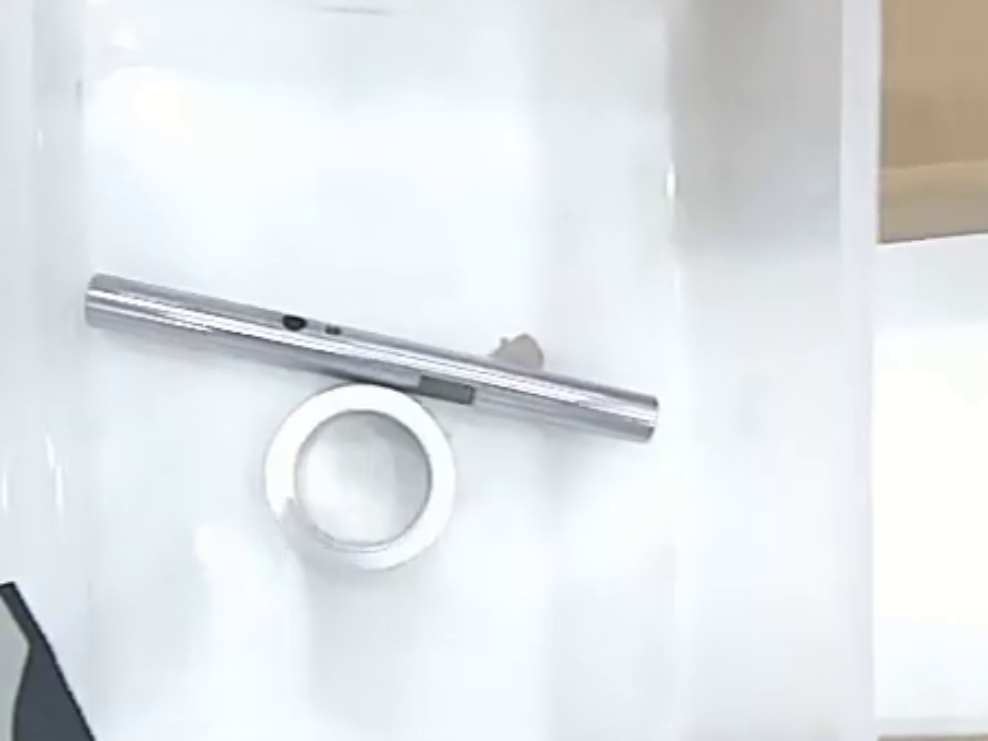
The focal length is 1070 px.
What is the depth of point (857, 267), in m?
0.221
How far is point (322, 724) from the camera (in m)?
0.294
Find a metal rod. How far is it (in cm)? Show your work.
Position in the image: (200, 320)
Opposite edges: (86, 294), (657, 422)
Span in pixels = √((657 − 86)² + (422 − 294)²) = 585 px
True span ≈ 15.5 cm
Distance from the camera = focal length × true span / span in pixels = 1070 × 15.5 / 585 = 28.4 cm
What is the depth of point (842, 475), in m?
0.224
